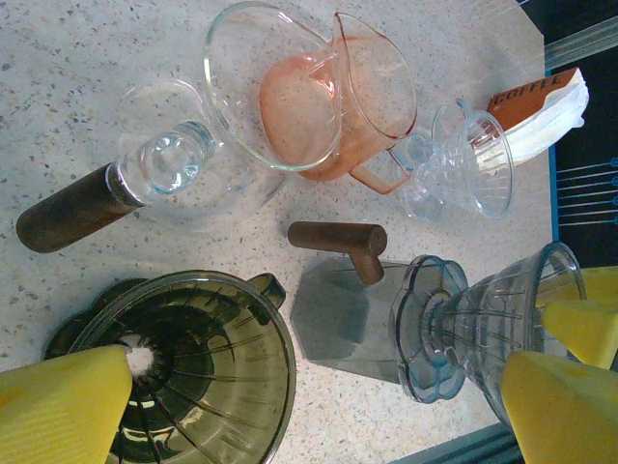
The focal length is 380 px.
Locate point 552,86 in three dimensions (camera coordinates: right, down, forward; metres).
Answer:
(0.315, -0.187, 0.480)

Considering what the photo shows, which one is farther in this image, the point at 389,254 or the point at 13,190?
the point at 389,254

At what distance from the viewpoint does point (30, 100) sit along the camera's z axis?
19.7cm

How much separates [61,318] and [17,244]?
44 mm

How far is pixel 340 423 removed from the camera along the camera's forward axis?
12.46 inches

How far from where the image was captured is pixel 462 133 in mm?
331

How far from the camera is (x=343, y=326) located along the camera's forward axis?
257 mm

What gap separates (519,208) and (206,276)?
1.926ft

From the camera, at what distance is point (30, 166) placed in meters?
0.194

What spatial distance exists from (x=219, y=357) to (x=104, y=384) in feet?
0.423

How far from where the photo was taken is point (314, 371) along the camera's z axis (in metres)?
0.304

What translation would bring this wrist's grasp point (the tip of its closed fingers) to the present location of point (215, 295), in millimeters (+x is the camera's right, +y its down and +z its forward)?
(-46, -4, 86)

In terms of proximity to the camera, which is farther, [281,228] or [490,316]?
[281,228]

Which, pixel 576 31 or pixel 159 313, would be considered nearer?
pixel 159 313

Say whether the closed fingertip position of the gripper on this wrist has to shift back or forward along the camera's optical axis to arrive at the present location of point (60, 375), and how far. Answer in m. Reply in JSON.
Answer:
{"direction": "back", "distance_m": 0.019}

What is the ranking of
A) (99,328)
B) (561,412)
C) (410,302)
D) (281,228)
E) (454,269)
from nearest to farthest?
(561,412), (99,328), (410,302), (454,269), (281,228)

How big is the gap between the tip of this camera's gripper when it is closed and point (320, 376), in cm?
23.0

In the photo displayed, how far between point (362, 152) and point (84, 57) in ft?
0.600

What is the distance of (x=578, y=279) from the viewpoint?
0.725ft

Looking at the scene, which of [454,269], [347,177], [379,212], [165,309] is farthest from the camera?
[379,212]

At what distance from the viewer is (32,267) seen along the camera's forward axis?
191 millimetres

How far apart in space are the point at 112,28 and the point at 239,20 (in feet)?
0.371

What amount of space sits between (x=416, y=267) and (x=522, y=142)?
0.353m

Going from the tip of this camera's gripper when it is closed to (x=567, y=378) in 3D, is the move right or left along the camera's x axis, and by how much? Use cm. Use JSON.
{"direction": "right", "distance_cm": 4.9}

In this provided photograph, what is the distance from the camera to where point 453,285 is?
0.259 m

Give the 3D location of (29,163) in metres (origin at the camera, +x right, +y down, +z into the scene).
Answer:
(-0.146, -0.035, 0.194)

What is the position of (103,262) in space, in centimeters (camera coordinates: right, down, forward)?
(-11.7, 1.8, 21.3)
